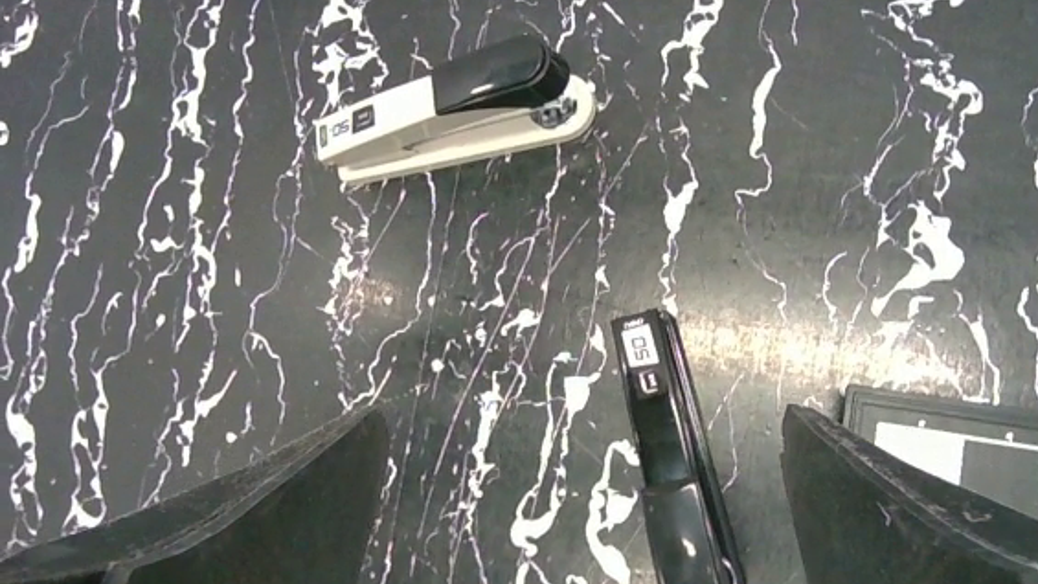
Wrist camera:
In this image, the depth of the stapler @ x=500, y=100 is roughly 35.0 centimeters.
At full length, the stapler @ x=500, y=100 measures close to 14.8 centimeters.
